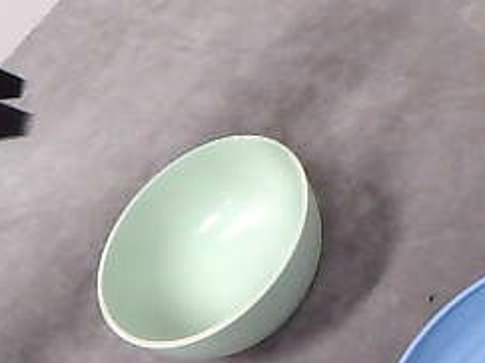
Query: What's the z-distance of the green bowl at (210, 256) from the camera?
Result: Maybe 55.1 centimeters.
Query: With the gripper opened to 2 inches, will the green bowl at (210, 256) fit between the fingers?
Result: nope
